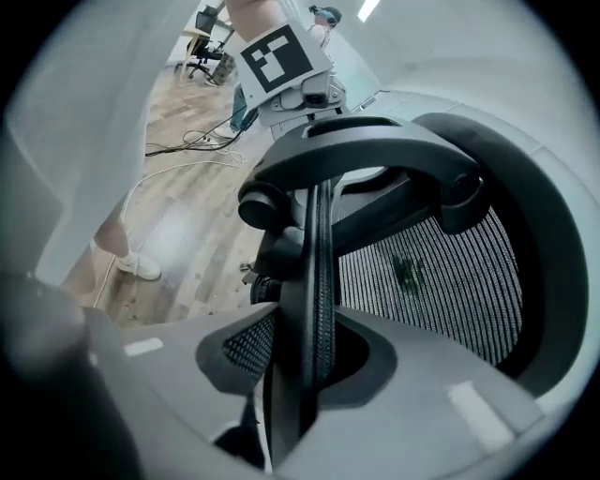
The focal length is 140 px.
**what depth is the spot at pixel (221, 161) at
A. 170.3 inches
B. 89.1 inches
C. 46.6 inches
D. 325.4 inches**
C

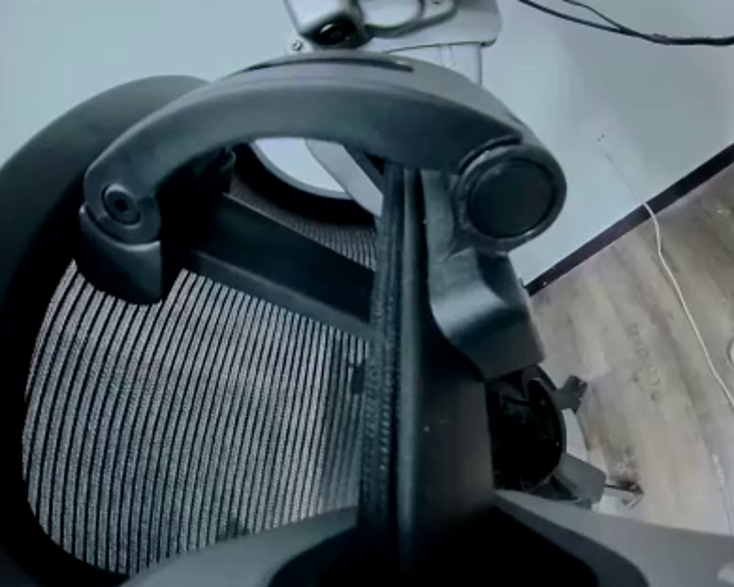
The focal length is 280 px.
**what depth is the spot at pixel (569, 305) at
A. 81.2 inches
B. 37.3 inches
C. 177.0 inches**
B

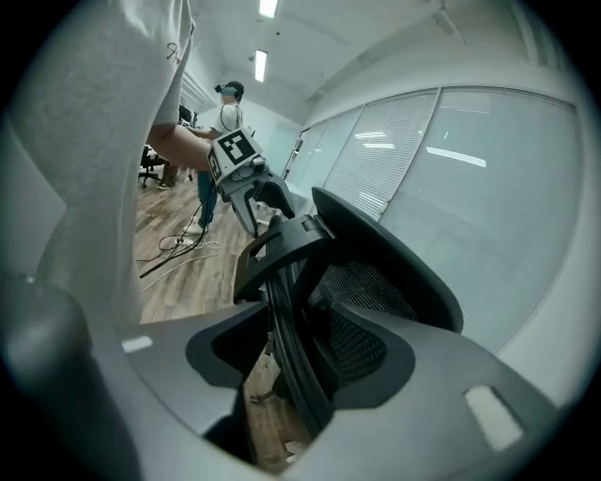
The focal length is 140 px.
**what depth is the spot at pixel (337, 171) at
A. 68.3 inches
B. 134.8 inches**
A

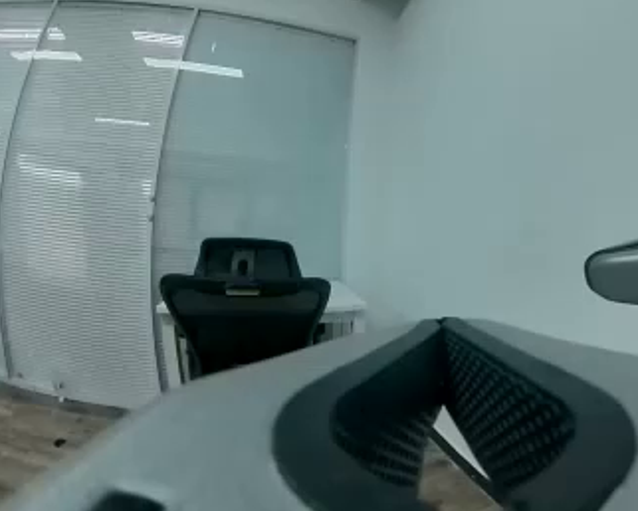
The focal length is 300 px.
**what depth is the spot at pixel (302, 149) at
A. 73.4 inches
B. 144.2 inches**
A

